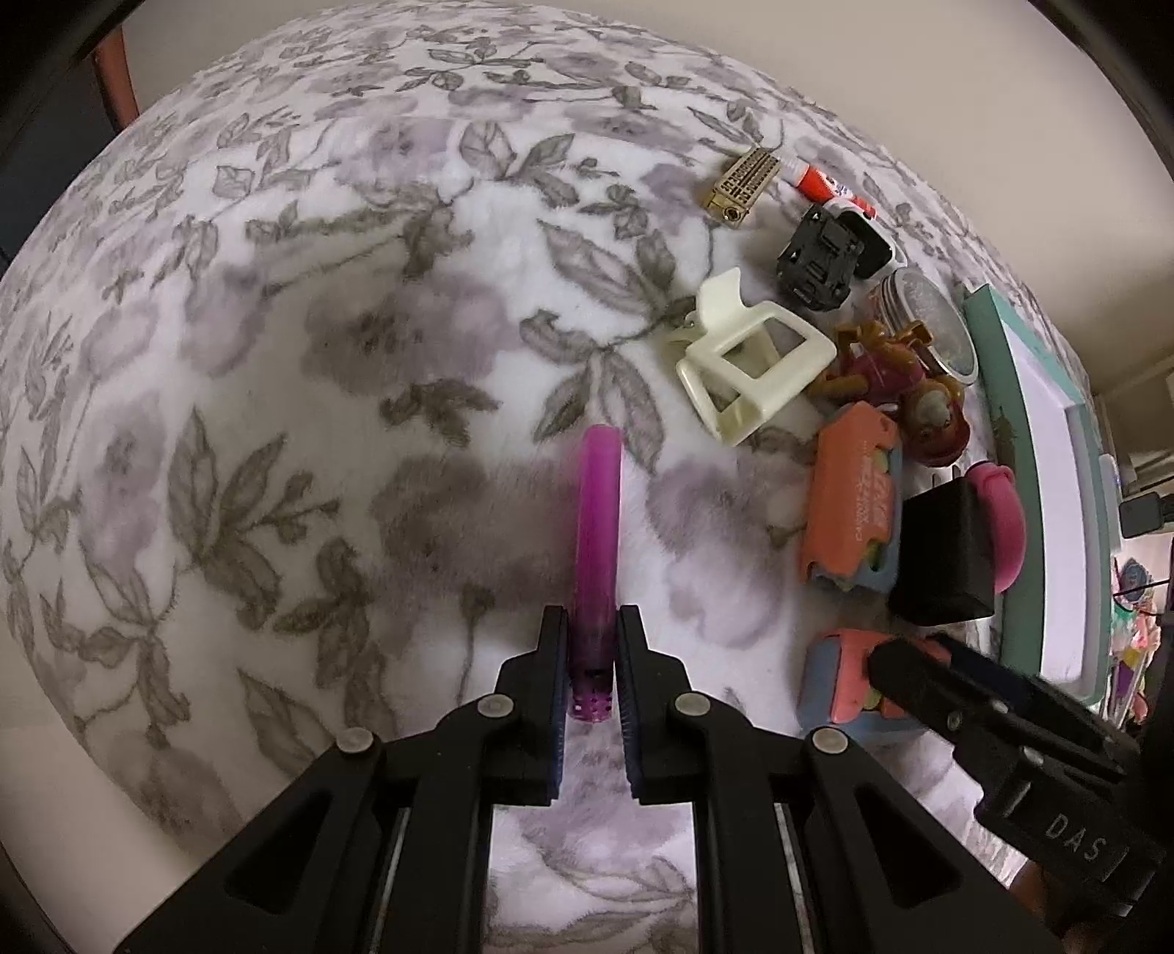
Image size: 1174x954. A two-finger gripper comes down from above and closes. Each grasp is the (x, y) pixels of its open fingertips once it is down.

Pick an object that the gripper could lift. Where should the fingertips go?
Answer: [[710, 166], [778, 208]]

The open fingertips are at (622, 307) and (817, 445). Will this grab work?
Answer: Yes

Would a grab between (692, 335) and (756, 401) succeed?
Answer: No

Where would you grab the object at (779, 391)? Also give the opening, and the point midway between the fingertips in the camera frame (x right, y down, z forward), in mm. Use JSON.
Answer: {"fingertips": [[689, 422], [785, 330]], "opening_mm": 67, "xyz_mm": [56, -48, 149]}

